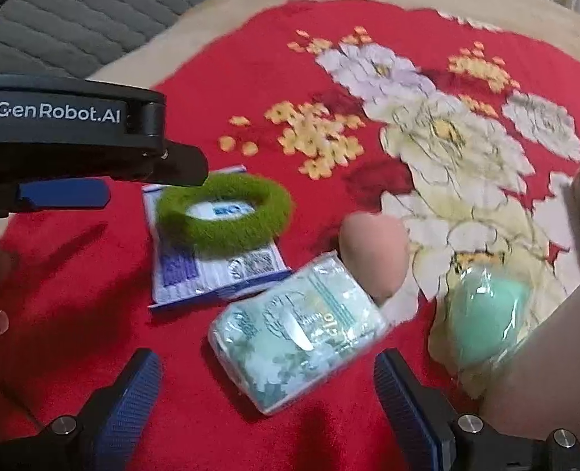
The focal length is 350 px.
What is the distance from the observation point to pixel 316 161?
26.4 centimetres

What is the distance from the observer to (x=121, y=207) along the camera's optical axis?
0.770 feet

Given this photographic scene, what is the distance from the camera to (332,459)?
0.133 meters

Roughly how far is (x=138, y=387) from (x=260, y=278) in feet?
0.323

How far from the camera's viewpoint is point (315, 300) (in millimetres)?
160

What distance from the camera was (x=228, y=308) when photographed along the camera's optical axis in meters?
0.165

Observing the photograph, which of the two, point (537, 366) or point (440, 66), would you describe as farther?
point (440, 66)

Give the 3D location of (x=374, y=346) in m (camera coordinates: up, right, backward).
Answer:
(-0.056, 0.044, -0.169)

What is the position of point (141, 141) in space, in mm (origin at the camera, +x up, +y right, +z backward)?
(26, -40, -86)

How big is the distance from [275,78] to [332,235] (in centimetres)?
22.6

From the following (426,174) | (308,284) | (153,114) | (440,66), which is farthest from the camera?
(440,66)

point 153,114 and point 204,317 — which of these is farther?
point 204,317

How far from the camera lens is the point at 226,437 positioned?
141mm

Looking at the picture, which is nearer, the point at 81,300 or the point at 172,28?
the point at 81,300

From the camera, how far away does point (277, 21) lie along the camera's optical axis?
0.478m

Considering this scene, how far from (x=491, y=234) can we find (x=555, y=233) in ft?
0.205

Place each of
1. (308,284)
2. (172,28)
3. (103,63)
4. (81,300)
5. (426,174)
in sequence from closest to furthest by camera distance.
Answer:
(308,284) < (81,300) < (426,174) < (103,63) < (172,28)

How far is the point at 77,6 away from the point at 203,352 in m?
0.620

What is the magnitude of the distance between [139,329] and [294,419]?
0.316ft

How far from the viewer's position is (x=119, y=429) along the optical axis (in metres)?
0.075

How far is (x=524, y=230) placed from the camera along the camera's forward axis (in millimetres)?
210

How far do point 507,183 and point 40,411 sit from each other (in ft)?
1.192

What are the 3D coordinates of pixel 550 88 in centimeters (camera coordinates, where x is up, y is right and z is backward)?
(20.4, 35.3, -34.6)
